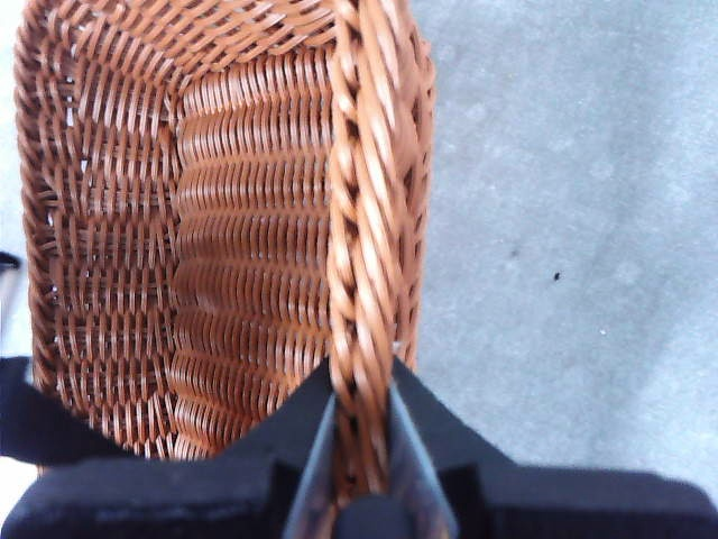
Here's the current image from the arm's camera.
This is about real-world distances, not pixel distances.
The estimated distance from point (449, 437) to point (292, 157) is 16 cm.
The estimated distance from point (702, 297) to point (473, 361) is 11 cm.
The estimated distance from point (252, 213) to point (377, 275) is 13 cm.
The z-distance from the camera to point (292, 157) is 22 cm.
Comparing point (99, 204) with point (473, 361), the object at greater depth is point (473, 361).
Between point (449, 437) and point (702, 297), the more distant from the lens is point (702, 297).
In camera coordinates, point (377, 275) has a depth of 11 cm.
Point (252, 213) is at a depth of 23 cm.
